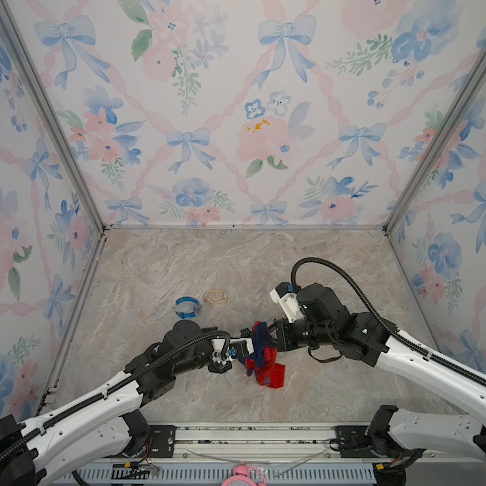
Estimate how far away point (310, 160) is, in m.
1.05
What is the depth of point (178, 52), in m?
0.80
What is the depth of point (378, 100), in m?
0.89
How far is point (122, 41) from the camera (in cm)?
77.7
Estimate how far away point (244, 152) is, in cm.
102.5
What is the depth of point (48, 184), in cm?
92.8
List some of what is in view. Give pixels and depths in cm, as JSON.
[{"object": "aluminium base rail", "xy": [202, 444], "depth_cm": 76.7}, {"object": "pink round object", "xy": [248, 471], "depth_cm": 72.3}]
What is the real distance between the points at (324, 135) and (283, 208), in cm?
31.6
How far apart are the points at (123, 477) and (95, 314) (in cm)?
46.7
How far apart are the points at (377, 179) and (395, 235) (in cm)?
28.1
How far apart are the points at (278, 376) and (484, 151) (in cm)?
83.6
